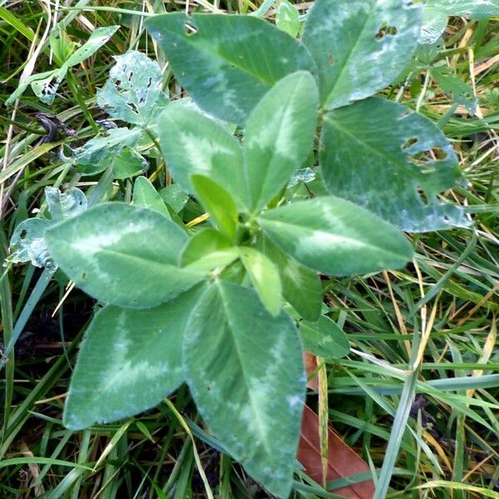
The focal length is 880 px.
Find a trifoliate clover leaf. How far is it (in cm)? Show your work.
Location: (38, 226)
Edges: (16, 263), (76, 188)
Apparent span = sqrt((76 - 16)^2 + (263 - 188)^2) = 96 px
True span ≈ 2.7 cm
Depth = focal length * true span / apparent span = 880 * 2.7 / 96 = 24.8 cm
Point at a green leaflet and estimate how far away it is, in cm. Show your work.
Location: (228, 59)
Edges: (146, 27), (314, 71)
Apparent span = sqrt((314 - 146)^2 + (71 - 27)^2) = 174 px
True span ≈ 3.8 cm
Depth = focal length * true span / apparent span = 880 * 3.8 / 174 = 19.2 cm
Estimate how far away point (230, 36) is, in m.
0.189
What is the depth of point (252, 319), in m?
0.176
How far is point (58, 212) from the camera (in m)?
0.251
